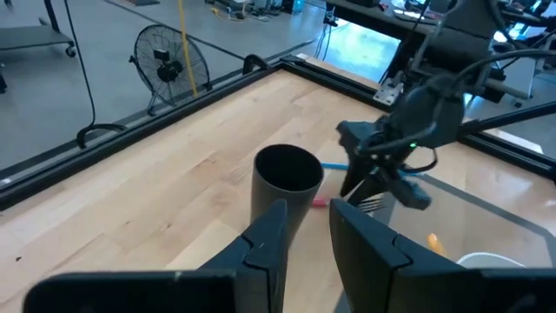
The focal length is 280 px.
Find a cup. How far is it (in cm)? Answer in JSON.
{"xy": [288, 174], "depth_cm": 34.8}
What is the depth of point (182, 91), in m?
1.951
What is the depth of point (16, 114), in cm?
179.2
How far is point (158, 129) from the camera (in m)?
0.512
